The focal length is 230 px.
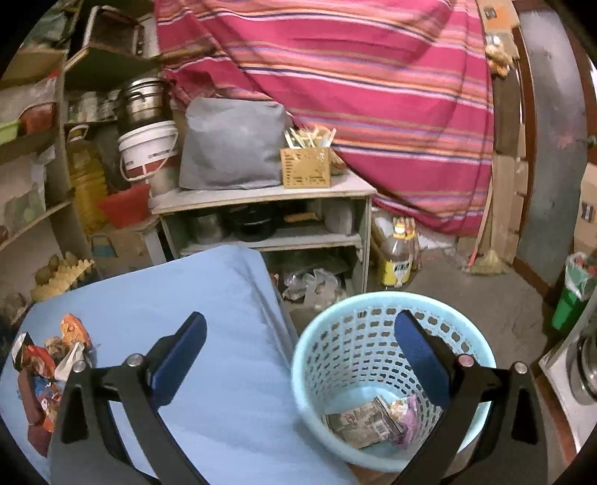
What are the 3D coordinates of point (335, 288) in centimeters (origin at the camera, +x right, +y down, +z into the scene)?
(15.7, 19.3, 98.3)

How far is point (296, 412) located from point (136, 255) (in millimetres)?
741

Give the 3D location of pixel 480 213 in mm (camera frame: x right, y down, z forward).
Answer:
(1176, -203, 1143)

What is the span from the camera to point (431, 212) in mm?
1133

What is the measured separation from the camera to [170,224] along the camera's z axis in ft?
2.535

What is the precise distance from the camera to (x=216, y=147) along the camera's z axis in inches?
28.65

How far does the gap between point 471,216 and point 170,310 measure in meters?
1.584

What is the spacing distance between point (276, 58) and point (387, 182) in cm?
79.0

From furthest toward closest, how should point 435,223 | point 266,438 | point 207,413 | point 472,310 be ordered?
point 435,223
point 472,310
point 207,413
point 266,438

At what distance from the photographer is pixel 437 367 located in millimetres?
63

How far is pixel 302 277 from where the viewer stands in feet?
3.140

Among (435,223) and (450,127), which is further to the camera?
(435,223)

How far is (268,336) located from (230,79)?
1.075 meters

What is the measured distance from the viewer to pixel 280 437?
6.46 inches

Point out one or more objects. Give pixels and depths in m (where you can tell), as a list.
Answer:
- striped cloth (373, 93): 0.858 m
- light blue basket (377, 336): 0.344 m
- oil bottle (397, 257): 1.000 m
- green bin (571, 295)

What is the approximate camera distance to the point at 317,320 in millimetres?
282

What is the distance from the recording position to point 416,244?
1.175 meters

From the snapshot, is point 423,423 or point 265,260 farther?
point 265,260
